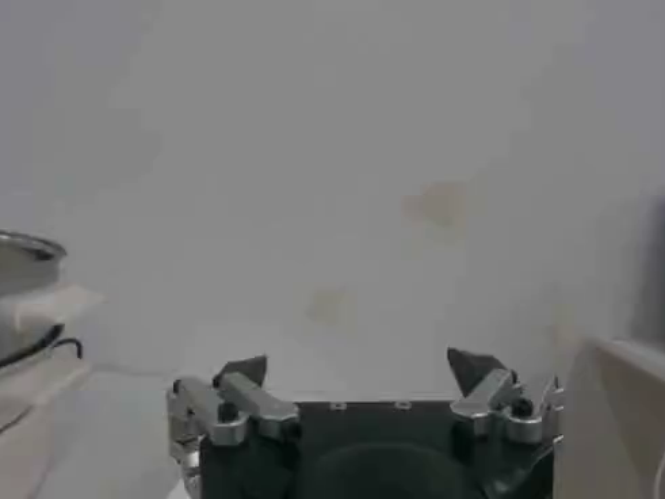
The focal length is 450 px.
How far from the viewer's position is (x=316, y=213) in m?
0.641

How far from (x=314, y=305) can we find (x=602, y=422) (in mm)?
494

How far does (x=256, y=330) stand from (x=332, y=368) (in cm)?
12.6

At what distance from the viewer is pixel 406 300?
65.9cm

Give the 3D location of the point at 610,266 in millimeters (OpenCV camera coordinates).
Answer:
(418, 26, 662)

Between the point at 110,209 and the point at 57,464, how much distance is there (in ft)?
1.110

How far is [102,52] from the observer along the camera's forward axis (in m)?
0.622

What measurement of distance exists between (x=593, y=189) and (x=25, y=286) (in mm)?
698

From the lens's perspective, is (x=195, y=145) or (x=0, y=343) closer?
(x=0, y=343)

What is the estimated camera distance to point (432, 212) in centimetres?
64.4

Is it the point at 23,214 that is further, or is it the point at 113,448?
the point at 23,214

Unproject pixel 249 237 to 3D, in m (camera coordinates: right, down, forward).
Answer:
(-0.118, -0.016, 0.643)

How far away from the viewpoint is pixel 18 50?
626 millimetres

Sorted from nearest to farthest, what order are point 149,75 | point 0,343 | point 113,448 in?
point 0,343 → point 113,448 → point 149,75

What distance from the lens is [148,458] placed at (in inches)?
18.79

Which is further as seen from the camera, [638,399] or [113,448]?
[638,399]

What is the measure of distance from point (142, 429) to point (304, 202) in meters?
0.353

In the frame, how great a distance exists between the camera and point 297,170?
63.4cm

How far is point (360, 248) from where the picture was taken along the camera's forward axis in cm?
64.8

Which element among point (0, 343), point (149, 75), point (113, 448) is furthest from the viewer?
point (149, 75)

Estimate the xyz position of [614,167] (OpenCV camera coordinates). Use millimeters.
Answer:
(412, -120, 645)

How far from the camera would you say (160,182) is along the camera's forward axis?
63.5 centimetres

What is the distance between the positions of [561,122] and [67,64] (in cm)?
69.7
